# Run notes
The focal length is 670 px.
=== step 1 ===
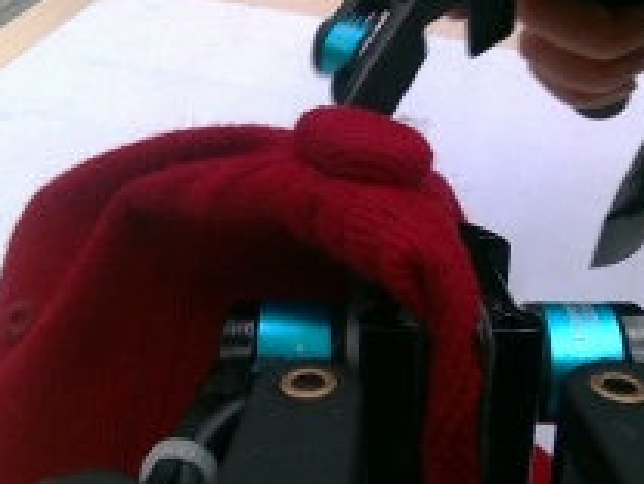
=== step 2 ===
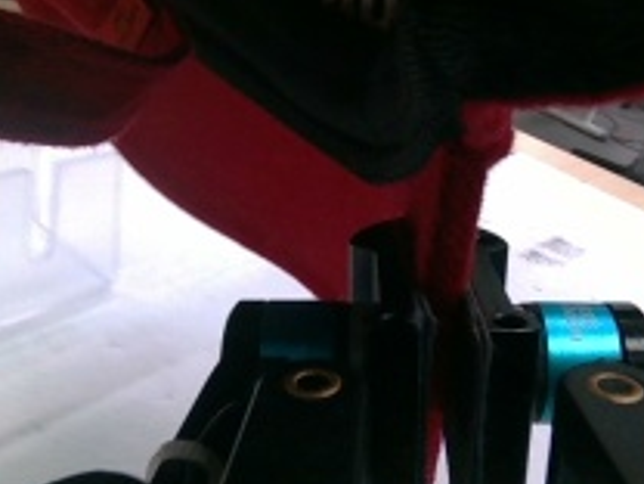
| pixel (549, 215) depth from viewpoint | 46.8 cm. |
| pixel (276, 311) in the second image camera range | 8.7 cm. |
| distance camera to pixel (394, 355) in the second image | 8.3 cm. |
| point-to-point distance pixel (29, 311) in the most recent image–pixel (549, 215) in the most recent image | 34.1 cm. |
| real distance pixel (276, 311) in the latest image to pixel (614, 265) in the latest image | 38.7 cm. |
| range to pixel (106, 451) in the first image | 10.3 cm. |
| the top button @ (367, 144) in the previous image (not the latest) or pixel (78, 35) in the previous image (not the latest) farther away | Pixel (78, 35) in the previous image (not the latest). |
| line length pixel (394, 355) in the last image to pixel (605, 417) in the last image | 2.6 cm. |
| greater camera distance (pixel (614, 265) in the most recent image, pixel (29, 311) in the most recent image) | Pixel (614, 265) in the most recent image. |
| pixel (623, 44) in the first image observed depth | 20.0 cm. |
